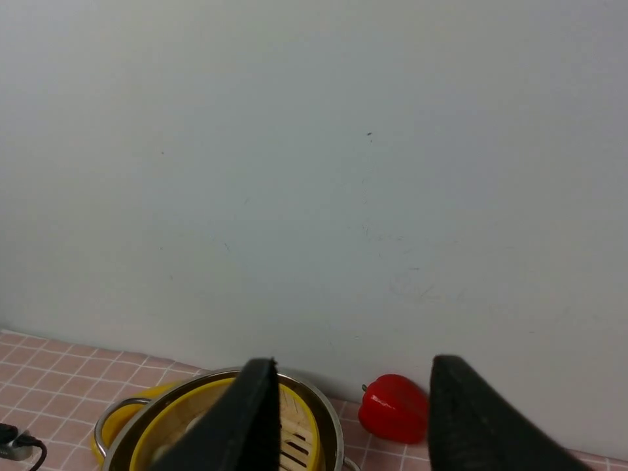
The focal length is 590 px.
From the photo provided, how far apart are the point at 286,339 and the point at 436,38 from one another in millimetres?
457

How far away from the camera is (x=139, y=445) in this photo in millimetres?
700

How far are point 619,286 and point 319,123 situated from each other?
1.146ft

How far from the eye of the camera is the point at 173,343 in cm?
92.3

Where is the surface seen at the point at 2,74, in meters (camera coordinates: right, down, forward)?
(-0.377, -0.195, 0.739)

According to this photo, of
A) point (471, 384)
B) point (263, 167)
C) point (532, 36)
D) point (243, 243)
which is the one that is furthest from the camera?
point (243, 243)

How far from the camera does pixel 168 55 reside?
643 millimetres

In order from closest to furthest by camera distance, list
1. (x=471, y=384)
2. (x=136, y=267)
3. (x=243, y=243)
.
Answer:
1. (x=471, y=384)
2. (x=243, y=243)
3. (x=136, y=267)

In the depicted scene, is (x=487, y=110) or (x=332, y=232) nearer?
(x=487, y=110)

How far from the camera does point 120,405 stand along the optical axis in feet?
2.594

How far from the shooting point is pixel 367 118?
599mm

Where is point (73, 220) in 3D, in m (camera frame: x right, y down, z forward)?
(-0.335, -0.020, 0.842)

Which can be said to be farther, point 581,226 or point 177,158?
point 177,158

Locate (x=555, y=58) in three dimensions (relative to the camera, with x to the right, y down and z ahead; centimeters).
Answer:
(20.7, -15.1, 50.6)

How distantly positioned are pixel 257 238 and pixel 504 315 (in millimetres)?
309

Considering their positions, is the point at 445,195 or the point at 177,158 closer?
the point at 445,195

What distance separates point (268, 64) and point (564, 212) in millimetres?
329

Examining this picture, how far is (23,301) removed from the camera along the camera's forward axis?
997 mm

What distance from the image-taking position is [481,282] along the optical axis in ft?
2.151

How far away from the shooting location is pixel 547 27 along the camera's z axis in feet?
1.628

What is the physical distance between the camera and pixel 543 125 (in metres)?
0.539

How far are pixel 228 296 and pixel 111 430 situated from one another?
226 mm

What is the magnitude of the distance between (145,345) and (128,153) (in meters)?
0.351
